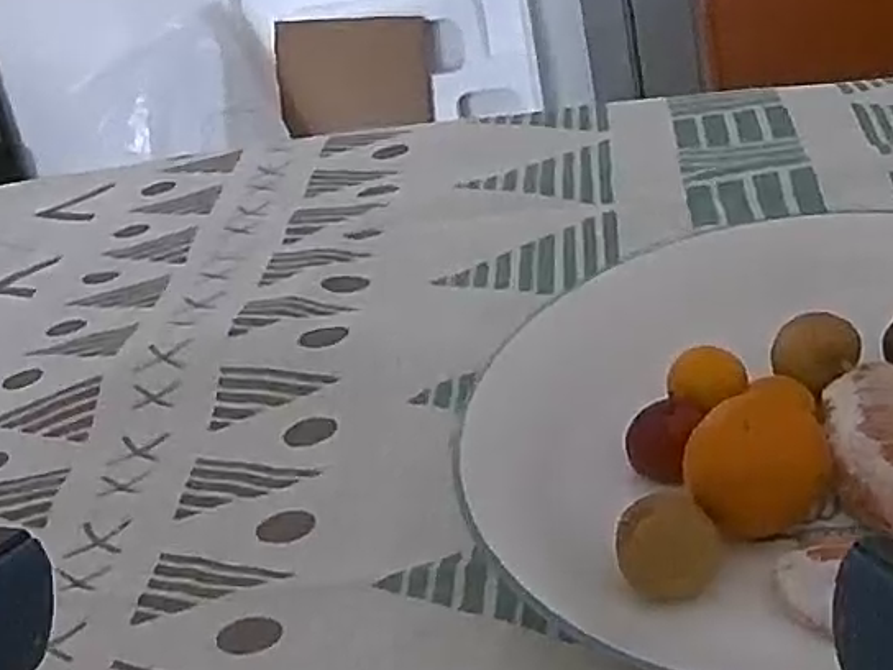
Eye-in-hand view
Q: In this picture, how far from the camera is the yellow-green fruit at (668,544) (cm)? A rough figure will do.
A: 29 cm
